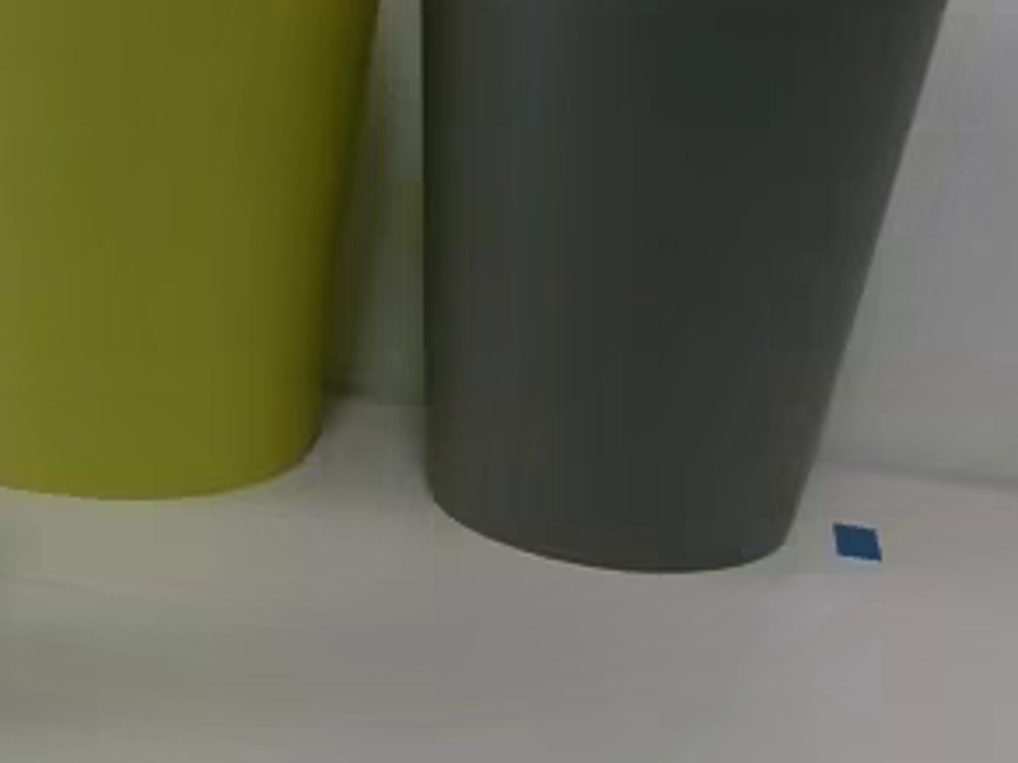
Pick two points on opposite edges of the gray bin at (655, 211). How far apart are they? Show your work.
Real size ≈ 16.4 cm
Opposite edges: (427, 211), (864, 271)
Size in pixels = √((864 - 427)² + (271 - 211)²) = 441 px
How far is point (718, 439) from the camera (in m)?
0.514
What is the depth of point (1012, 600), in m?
0.558
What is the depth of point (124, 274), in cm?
48.6
